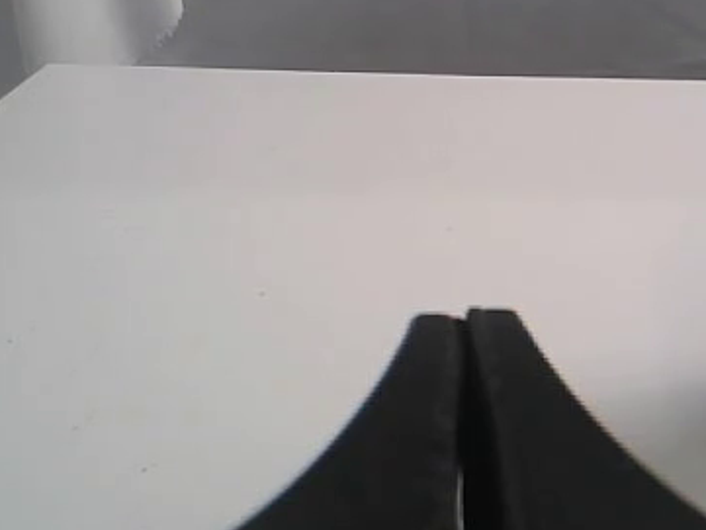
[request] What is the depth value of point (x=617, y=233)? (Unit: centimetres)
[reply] The depth is 49 centimetres.
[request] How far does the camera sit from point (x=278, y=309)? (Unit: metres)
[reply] It's roughly 0.46 metres from the lens.
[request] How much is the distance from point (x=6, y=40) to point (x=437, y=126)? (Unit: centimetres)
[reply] Roughly 49 centimetres.
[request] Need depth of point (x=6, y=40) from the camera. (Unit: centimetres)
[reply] 91 centimetres, roughly.
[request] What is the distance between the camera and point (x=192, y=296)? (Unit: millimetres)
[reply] I'd estimate 480 millimetres.
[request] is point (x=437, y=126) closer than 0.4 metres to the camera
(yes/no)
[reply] no
